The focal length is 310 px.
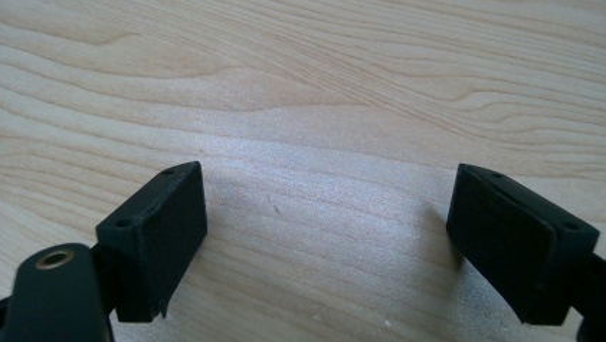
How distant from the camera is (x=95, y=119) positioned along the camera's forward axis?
12.0 centimetres

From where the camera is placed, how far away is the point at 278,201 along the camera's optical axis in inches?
4.16

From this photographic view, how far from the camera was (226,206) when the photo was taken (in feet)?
0.344

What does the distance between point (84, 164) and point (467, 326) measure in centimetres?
13.6

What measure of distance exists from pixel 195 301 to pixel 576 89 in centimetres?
16.8

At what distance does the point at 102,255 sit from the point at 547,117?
15.5 centimetres

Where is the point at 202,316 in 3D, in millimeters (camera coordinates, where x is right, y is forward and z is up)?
(-29, 90, -42)

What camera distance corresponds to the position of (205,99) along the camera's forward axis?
0.410 feet

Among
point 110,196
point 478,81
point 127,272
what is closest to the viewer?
point 127,272

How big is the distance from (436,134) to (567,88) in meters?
0.065

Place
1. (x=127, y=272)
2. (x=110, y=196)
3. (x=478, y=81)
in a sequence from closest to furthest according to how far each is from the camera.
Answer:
(x=127, y=272) < (x=110, y=196) < (x=478, y=81)

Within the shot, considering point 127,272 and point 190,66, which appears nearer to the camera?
point 127,272

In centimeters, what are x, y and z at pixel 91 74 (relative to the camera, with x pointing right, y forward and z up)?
(-8.9, 13.0, 4.1)

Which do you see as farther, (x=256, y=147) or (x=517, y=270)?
(x=256, y=147)

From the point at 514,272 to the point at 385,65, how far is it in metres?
0.096

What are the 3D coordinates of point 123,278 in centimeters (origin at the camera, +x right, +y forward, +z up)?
(-3.6, 6.2, -2.2)

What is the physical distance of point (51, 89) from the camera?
0.413ft

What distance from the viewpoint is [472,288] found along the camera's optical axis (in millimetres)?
94

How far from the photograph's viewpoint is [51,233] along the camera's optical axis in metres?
0.100

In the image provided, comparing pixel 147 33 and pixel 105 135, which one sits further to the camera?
pixel 147 33

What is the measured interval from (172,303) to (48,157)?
7.3 cm

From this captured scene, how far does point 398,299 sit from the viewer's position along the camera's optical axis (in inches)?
3.63

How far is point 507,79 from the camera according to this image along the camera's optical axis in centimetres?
13.3
